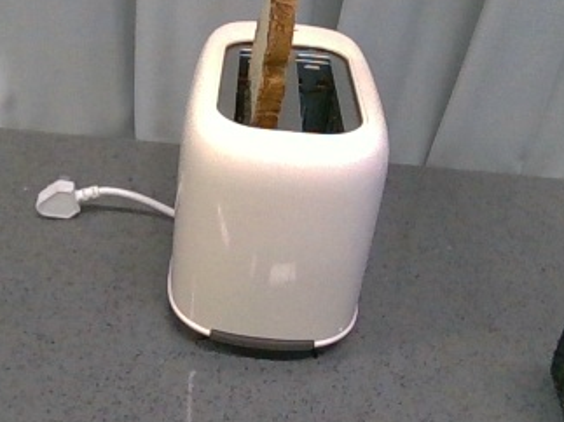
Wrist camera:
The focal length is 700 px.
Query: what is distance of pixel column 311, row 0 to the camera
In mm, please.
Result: 664
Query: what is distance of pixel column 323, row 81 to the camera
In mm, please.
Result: 548
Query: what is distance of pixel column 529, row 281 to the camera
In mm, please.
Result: 612
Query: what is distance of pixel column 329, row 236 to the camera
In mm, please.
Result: 437
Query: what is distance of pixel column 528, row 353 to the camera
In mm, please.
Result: 536
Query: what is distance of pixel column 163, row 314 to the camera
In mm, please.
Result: 514
